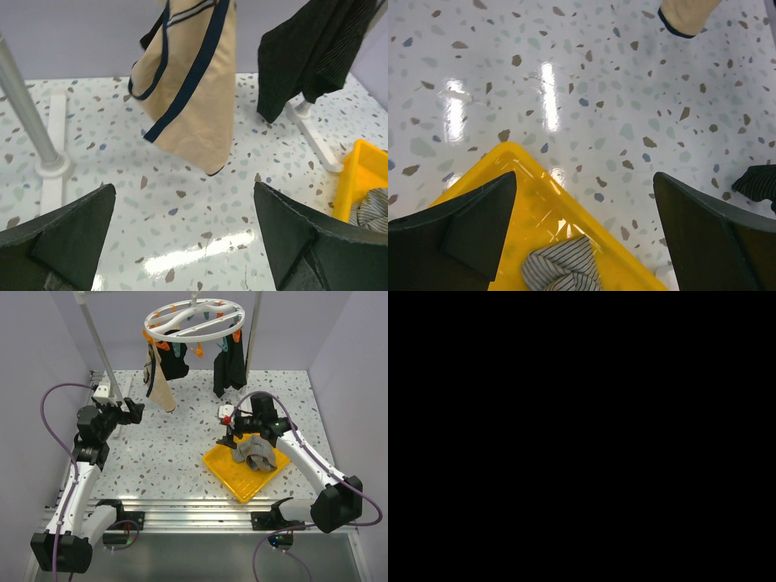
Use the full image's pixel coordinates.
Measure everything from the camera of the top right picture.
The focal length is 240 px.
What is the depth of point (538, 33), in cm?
37.0
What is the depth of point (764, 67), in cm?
48.4
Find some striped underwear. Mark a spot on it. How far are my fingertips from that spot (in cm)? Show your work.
Where the fingertips would meet: at (584, 177), depth: about 14.9 cm
Striped underwear: at (564, 271), depth: about 28.5 cm
Forward = object depth - fingertip depth = 28.5 - 14.9 = 13.6 cm
Right of the fingertips: about -2.6 cm
Down from the fingertips: about 13.0 cm
Distance = sqrt(forward^2 + right^2 + down^2) = sqrt(13.6^2 + (-2.6)^2 + 13.0^2) = 19.0 cm
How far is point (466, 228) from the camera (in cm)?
8.8
